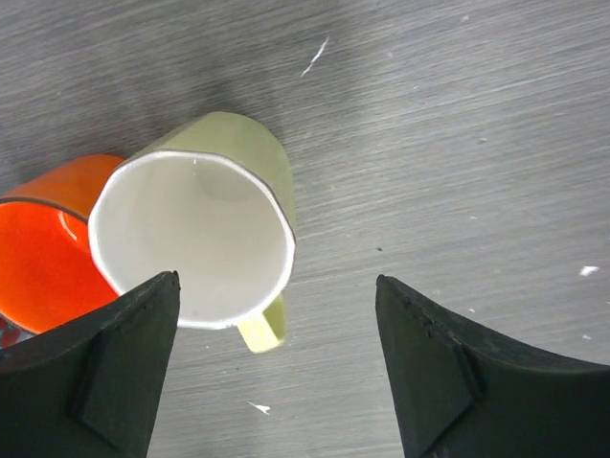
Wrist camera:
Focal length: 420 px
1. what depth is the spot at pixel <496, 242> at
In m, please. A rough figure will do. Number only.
0.29
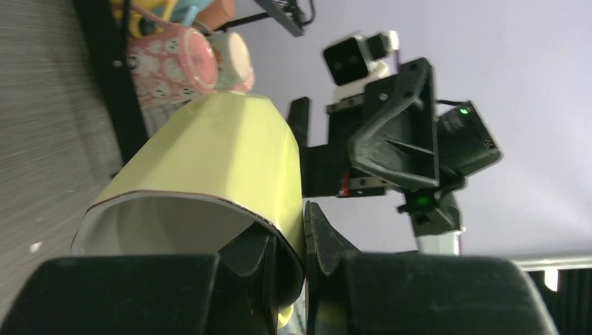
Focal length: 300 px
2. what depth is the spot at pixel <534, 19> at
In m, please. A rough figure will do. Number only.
0.62
